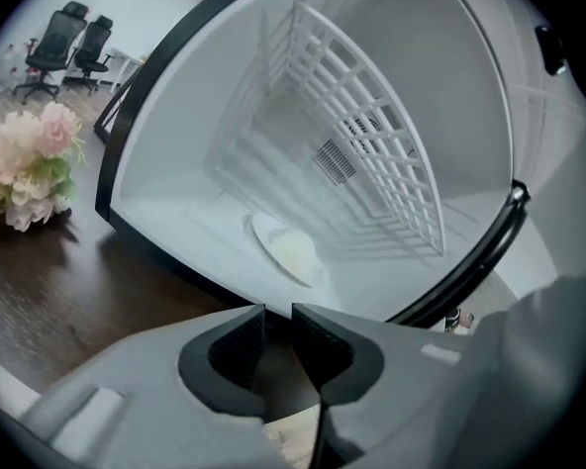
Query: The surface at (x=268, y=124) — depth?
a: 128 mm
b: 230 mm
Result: b
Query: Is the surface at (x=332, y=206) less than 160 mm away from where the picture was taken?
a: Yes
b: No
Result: b
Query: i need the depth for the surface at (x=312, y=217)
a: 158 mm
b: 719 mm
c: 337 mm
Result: c
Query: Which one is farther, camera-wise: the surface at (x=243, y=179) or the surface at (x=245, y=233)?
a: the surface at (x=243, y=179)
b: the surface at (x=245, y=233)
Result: a
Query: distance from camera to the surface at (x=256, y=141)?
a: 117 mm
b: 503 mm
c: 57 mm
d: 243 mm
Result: d
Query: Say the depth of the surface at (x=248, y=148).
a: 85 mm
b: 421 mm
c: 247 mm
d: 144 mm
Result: c
